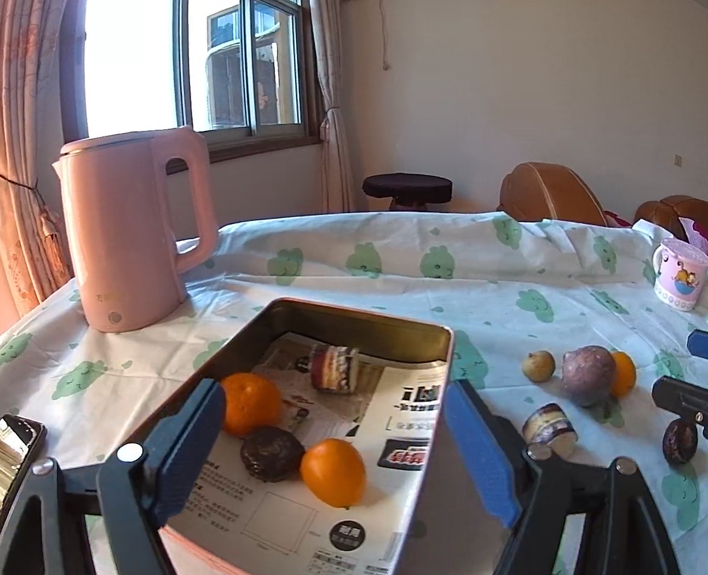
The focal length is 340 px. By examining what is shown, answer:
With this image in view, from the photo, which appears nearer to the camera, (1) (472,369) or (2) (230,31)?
(1) (472,369)

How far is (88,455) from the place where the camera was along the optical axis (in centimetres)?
16.0

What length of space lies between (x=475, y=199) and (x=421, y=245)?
86.54 inches

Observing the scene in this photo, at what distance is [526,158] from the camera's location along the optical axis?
209.8 centimetres

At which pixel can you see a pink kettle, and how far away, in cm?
(136, 233), 29.0 cm

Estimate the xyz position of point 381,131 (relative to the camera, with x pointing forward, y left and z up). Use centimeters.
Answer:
(235.2, -22.0, 118.4)

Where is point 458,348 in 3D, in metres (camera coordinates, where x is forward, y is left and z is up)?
(0.281, -0.092, -0.053)

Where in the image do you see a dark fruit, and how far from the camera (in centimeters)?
(271, 453), 16.1 centimeters

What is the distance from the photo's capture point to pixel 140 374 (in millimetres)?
243

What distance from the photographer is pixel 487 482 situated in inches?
2.91

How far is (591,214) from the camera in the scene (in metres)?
1.08

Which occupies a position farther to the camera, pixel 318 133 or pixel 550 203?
pixel 318 133

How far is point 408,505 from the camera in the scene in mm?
154

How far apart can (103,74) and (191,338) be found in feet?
3.86

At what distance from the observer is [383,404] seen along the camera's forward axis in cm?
22.5

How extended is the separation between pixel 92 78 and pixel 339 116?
66.86 inches

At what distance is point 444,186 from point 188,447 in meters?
2.10

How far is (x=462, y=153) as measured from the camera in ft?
7.36

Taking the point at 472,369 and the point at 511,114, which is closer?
the point at 472,369
